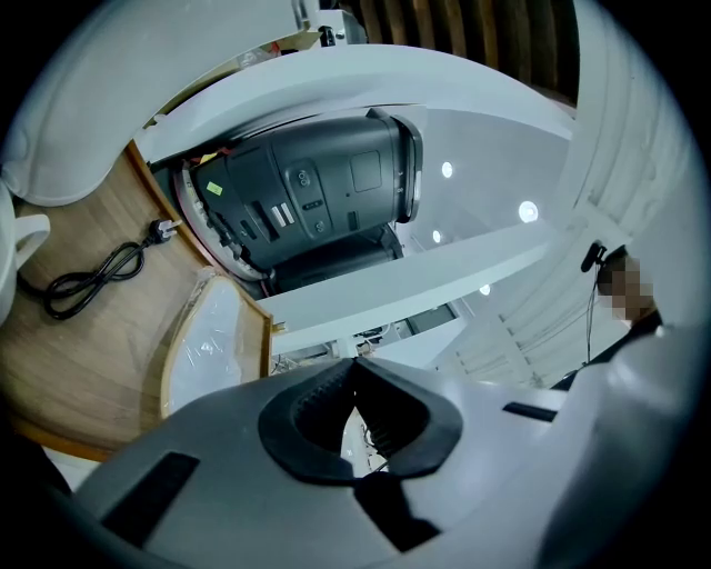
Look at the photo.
### What distance is the slipper near (x=210, y=343) from the camera at?
17.3 centimeters

### Depth estimate for the spot at (x=264, y=226), please.
65.6 centimeters

### Calculate the distance from the spot at (x=428, y=395) to the slipper near (x=210, y=343).
25.1 centimeters

